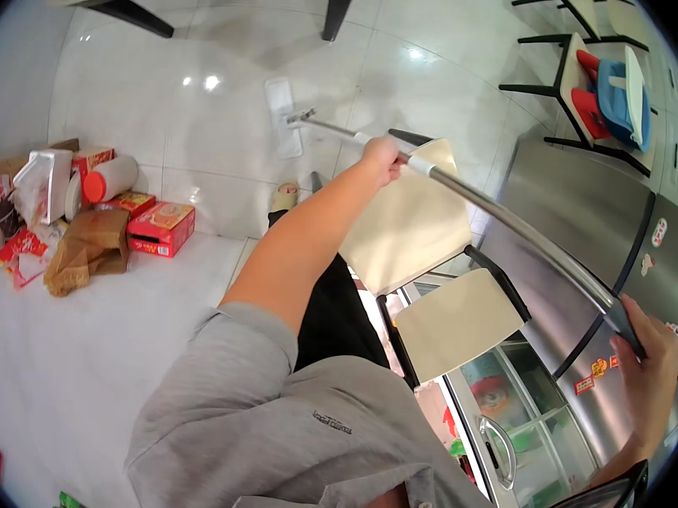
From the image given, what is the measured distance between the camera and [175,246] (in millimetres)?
883

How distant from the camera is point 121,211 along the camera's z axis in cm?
78.9

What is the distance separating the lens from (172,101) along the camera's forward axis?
78.7 centimetres

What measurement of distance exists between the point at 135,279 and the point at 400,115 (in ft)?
4.04

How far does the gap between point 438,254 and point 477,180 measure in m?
0.55

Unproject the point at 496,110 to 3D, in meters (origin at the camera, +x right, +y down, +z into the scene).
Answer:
(0.803, -0.710, 0.981)

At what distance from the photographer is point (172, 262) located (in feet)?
2.67

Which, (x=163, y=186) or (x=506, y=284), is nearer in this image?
(x=506, y=284)

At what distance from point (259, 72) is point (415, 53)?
2.198ft

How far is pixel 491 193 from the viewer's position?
1186mm

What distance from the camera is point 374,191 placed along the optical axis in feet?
1.35

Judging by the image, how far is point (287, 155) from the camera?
989mm

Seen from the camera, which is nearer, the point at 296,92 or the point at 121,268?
the point at 121,268

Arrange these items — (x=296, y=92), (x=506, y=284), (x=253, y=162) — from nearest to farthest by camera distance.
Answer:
(x=506, y=284)
(x=296, y=92)
(x=253, y=162)

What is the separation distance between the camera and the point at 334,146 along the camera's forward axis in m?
1.03

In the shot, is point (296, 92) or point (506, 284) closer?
point (506, 284)

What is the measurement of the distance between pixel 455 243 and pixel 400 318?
0.35 meters

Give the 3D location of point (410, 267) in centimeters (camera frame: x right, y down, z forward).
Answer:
(25.6, 4.9, 90.3)

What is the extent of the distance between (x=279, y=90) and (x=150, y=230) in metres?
0.74

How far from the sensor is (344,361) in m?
0.43

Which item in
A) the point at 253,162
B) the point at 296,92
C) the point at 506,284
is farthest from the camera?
the point at 253,162

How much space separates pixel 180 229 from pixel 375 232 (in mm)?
758

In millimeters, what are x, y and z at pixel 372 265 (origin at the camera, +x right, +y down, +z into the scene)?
(106, 37, 831)
